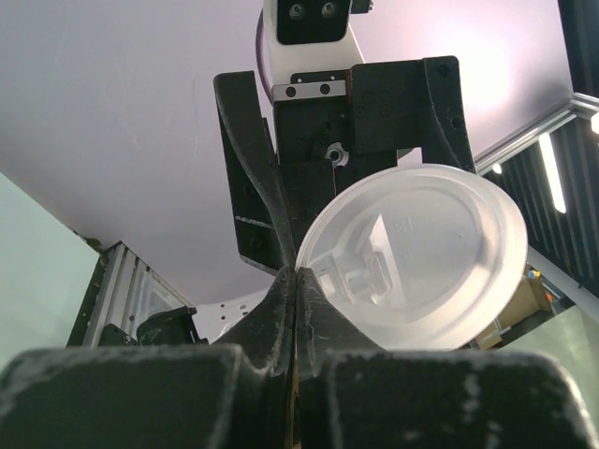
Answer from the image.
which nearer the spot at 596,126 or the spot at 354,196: The spot at 354,196
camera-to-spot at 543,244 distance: 395 centimetres
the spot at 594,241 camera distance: 319 centimetres
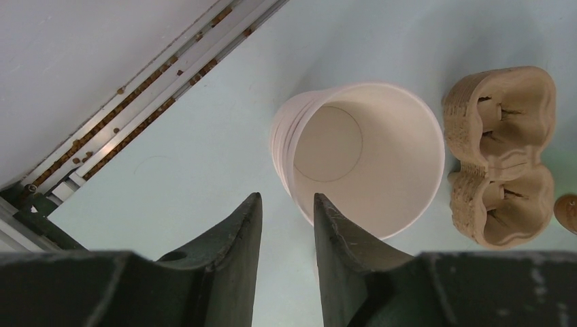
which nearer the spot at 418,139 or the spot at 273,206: The spot at 418,139
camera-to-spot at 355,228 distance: 10 centimetres
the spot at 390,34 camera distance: 36 centimetres
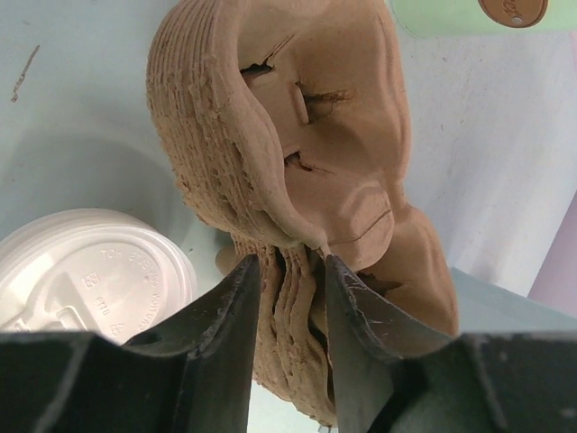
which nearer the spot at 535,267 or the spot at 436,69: The spot at 436,69
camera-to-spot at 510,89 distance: 44 centimetres
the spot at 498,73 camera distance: 41 centimetres
